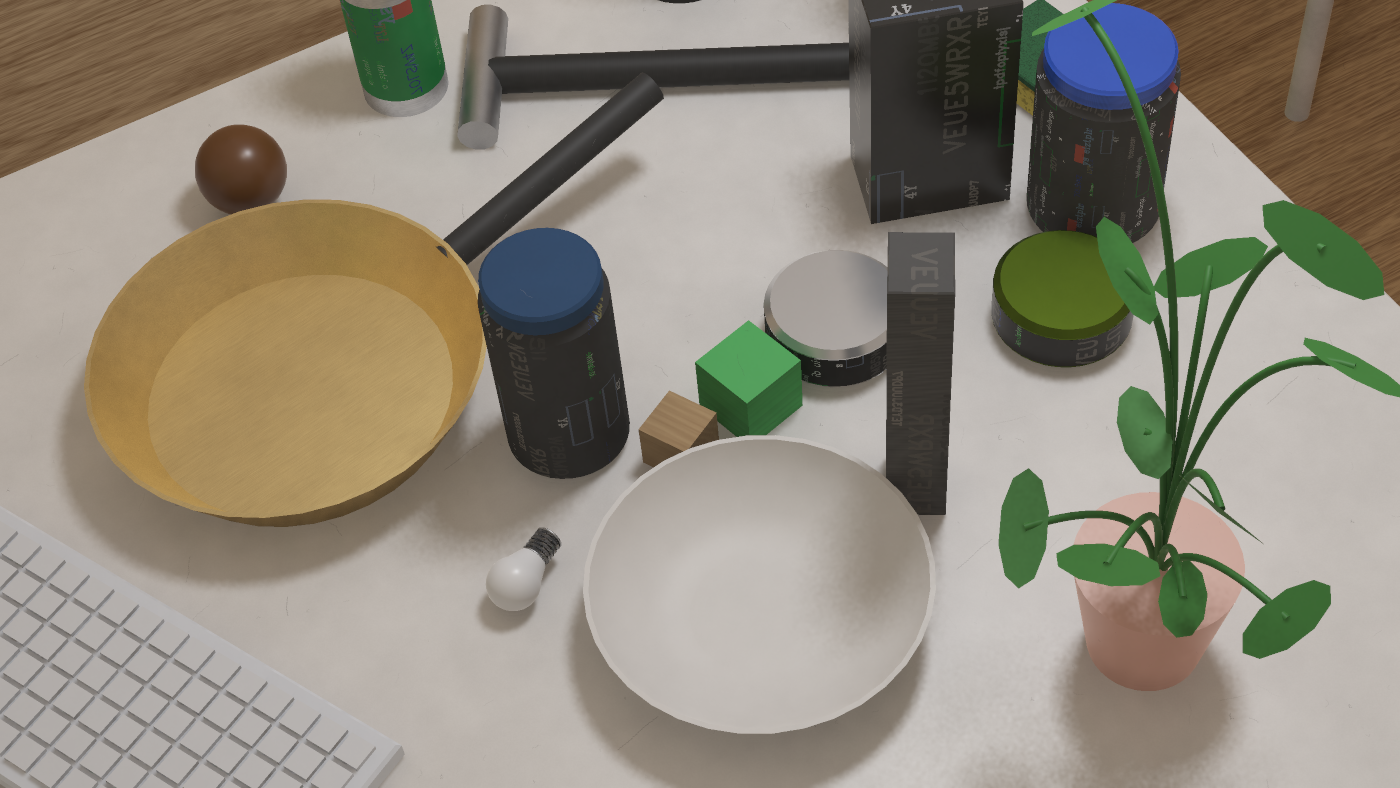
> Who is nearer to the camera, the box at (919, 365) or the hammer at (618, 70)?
Should be the box.
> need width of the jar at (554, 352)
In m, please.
0.07 metres
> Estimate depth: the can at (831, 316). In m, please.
The can at (831, 316) sits about 1.32 metres away.
